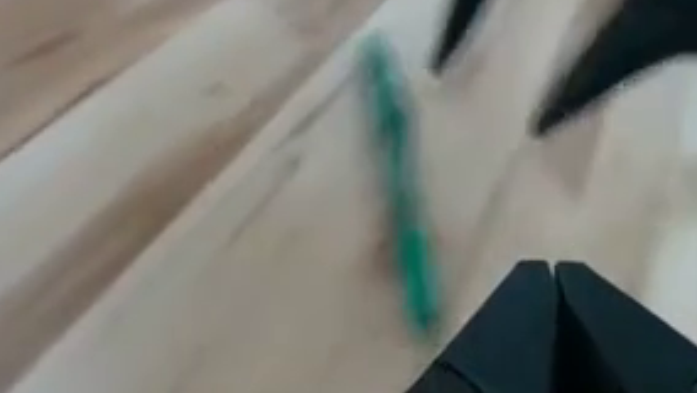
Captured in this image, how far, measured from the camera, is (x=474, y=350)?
0.075 m

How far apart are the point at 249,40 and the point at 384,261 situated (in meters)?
0.099

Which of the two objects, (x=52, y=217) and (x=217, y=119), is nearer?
(x=52, y=217)

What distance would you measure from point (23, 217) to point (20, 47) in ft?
0.190

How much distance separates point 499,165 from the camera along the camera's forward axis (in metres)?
0.353

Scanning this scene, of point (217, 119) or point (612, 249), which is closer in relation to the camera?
point (217, 119)

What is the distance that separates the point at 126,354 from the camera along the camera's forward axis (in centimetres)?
22.4

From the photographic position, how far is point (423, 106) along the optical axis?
0.346 m

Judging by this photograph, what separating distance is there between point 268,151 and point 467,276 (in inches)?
3.49

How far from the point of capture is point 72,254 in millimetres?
232

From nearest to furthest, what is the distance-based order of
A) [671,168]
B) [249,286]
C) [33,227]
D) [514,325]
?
[514,325] → [33,227] → [249,286] → [671,168]

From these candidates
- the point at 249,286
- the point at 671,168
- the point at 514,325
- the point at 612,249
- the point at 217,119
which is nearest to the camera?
the point at 514,325

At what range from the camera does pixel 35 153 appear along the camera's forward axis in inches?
9.51

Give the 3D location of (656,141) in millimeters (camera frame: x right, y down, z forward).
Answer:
(182, -32, 447)

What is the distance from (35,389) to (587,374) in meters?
0.165

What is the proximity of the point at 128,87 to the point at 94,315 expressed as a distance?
8.0 centimetres

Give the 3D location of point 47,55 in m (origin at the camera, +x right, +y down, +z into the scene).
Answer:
(-0.090, -0.044, 0.261)

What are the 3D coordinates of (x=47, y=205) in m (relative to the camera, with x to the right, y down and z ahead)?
(-0.080, 0.002, 0.235)

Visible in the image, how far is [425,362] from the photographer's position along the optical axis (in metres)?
0.274

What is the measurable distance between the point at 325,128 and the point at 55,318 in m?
0.123

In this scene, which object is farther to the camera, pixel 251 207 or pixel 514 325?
pixel 251 207

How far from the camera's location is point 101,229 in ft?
0.784

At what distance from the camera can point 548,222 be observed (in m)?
0.352
